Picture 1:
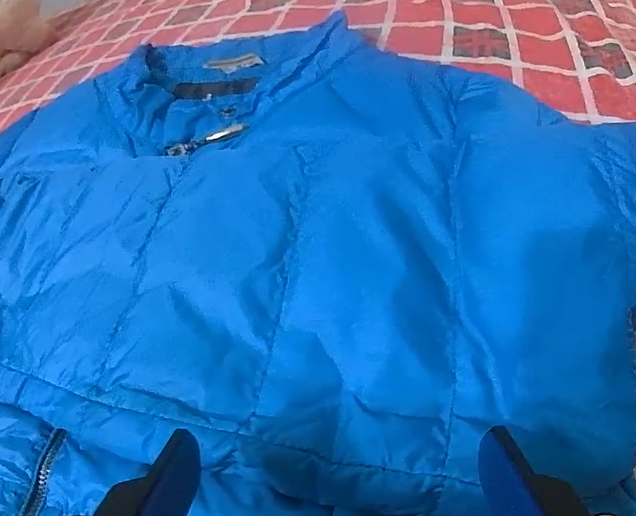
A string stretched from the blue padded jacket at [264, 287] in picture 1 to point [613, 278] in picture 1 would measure 0.131 m.
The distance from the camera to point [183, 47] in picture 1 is 0.346 m.
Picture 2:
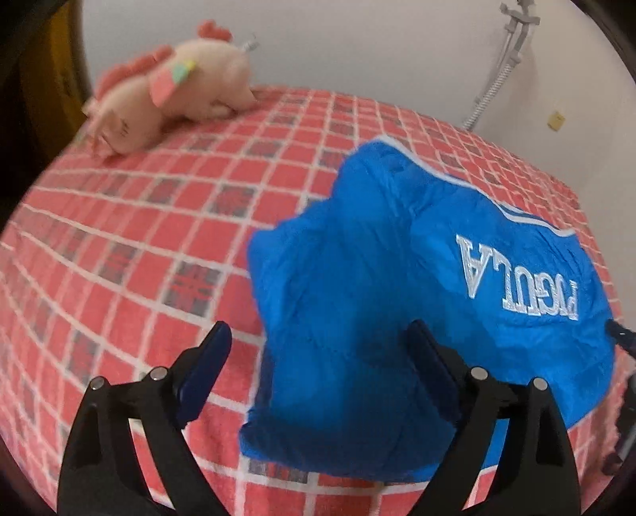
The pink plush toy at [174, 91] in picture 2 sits 0.233 m from the camera.
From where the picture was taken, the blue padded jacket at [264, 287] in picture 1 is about 0.183 m away.
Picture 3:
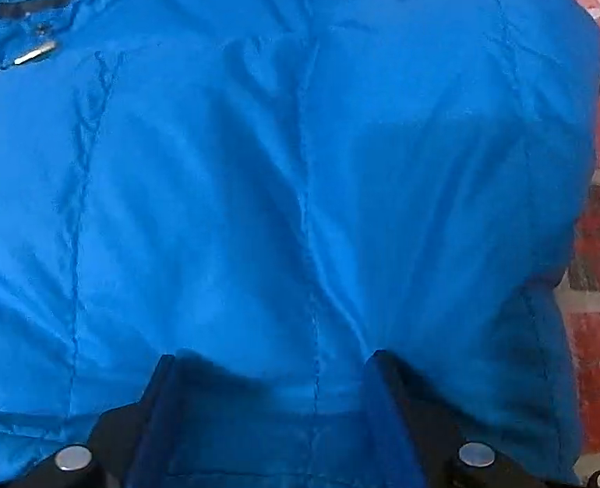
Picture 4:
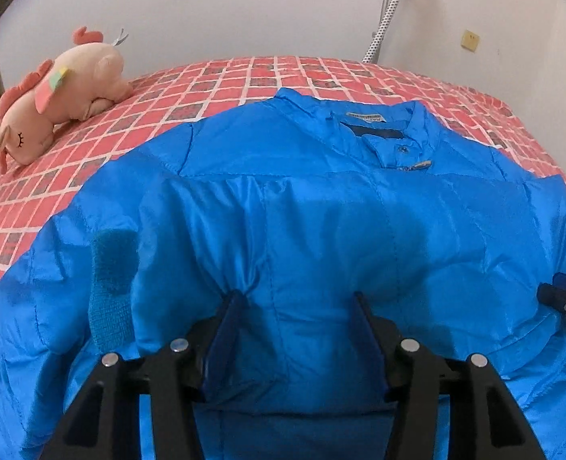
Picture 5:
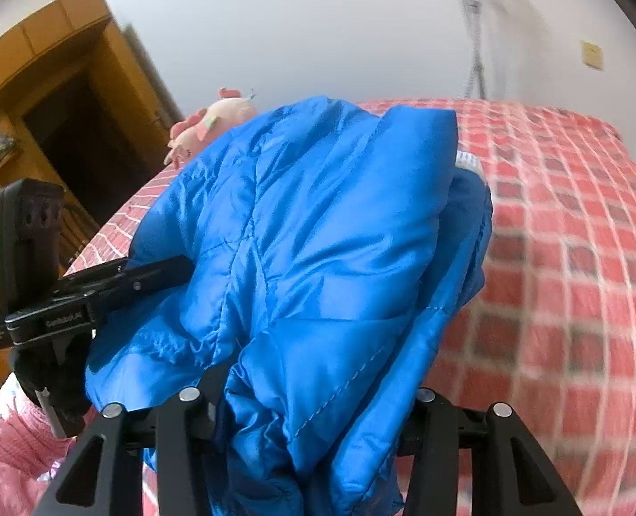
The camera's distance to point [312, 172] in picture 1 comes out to 0.218 m.
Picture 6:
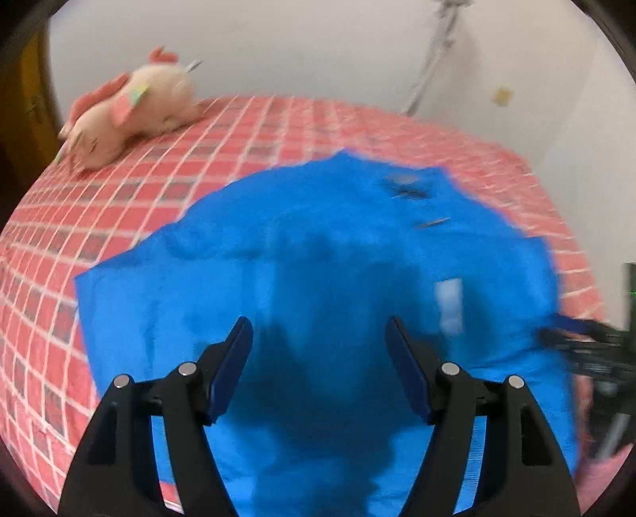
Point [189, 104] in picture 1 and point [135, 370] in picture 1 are 0.186 m apart.
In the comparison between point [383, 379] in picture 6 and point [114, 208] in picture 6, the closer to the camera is point [383, 379] in picture 6.
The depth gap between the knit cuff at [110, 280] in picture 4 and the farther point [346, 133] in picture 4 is 0.101 m.
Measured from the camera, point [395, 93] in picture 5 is 0.930 m away.
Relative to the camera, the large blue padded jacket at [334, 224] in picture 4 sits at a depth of 0.128 m.
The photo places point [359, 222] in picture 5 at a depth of 0.086 m.
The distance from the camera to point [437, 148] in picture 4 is 0.206 m.
